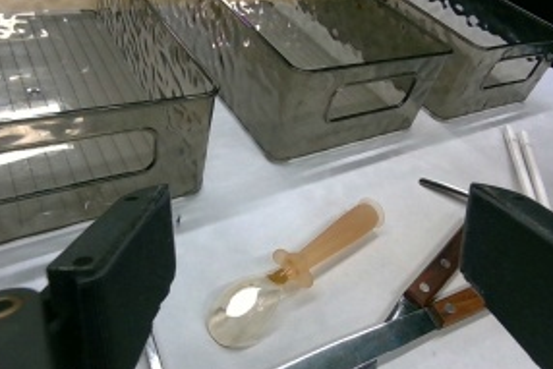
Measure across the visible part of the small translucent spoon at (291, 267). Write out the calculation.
Actual size ≈ 2.5 cm
Edge pixels: (276, 251), (308, 285)
Apparent size = sqrt((308 - 276)^2 + (285 - 251)^2) = 47 px
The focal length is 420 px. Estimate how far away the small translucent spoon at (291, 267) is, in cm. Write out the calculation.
Depth = focal length * actual size / apparent size = 420 * 2.5 / 47 = 22.3 cm
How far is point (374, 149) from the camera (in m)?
0.338
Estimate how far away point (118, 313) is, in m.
0.071
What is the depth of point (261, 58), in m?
0.275
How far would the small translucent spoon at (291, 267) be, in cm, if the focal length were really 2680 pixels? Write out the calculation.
Depth = focal length * actual size / apparent size = 2680 * 2.5 / 47 = 142.6 cm
